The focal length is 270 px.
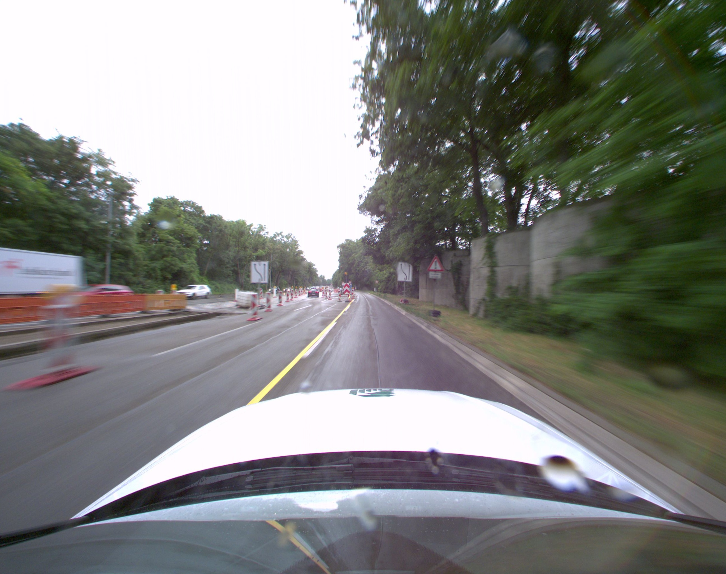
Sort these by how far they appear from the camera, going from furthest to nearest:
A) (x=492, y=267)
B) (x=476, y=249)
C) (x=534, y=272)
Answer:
1. (x=476, y=249)
2. (x=492, y=267)
3. (x=534, y=272)

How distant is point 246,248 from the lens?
5659 centimetres

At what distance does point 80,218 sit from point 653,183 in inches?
1328

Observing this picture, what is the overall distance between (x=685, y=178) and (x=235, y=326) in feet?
39.3

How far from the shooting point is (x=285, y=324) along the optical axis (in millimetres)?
11441

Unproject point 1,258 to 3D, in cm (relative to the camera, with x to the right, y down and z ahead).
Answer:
(-2042, -145, 1512)

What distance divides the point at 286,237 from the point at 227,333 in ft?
236

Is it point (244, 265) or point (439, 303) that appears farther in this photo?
point (244, 265)

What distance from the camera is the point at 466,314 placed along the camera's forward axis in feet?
46.3

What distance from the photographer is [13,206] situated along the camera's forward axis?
21.4 m

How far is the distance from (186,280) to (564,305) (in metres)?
43.7

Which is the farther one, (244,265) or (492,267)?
(244,265)

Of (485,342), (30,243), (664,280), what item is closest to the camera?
(664,280)

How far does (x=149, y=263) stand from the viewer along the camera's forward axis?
29.4 metres

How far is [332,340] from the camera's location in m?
7.67

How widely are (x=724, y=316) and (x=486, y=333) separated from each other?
14.0 feet

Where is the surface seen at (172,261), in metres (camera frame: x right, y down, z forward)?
(-24.20, -2.96, 33.65)

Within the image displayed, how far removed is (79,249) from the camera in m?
22.3

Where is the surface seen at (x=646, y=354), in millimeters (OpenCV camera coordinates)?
(5374, 1322, 5244)

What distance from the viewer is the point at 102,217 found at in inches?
960

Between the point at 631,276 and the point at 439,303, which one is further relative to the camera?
the point at 439,303

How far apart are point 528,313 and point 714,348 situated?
15.5 feet

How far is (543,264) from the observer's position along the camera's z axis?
9091 mm
